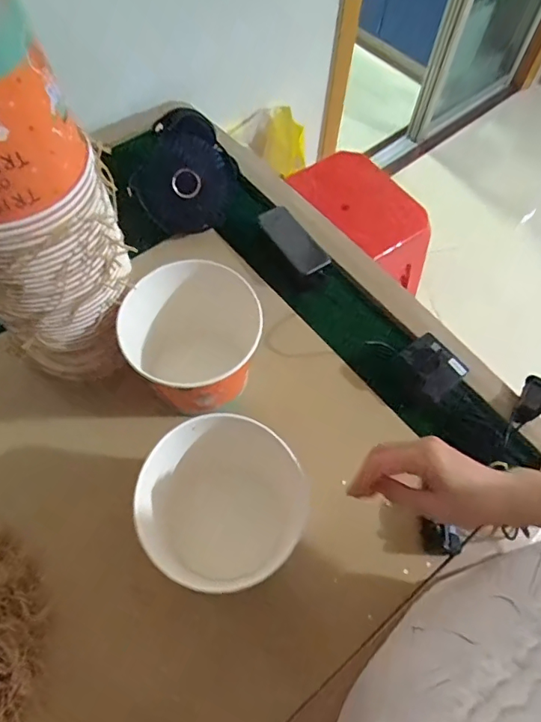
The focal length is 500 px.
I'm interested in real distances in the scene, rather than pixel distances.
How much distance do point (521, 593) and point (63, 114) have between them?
1.584 feet

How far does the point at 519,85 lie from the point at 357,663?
2606mm

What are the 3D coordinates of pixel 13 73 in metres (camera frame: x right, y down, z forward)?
(-0.180, -0.201, 0.348)

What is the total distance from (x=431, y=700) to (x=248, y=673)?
1.096 feet

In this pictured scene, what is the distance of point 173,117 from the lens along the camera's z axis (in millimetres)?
797

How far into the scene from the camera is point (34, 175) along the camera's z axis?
0.402 m

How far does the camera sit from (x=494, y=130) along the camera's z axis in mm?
2113

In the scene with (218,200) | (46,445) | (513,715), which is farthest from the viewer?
(218,200)

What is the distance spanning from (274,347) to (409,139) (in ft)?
5.699

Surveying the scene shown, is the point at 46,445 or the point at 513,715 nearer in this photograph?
the point at 513,715

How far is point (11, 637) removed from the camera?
0.500 m

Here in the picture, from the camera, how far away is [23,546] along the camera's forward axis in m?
0.554

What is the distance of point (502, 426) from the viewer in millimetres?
639

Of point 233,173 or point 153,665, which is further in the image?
point 233,173

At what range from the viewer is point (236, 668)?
552 mm

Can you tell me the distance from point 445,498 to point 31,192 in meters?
0.419

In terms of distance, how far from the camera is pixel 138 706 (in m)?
0.512

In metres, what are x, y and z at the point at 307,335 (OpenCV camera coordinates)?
(0.054, -0.037, 0.716)

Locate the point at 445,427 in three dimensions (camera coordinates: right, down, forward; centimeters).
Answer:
(22.9, 8.7, 64.7)

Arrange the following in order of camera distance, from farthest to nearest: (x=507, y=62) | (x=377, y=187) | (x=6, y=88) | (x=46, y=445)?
(x=507, y=62), (x=377, y=187), (x=46, y=445), (x=6, y=88)

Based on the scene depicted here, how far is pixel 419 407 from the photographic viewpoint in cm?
65.5

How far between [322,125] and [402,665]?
5.528ft

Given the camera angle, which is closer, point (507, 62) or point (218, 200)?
point (218, 200)
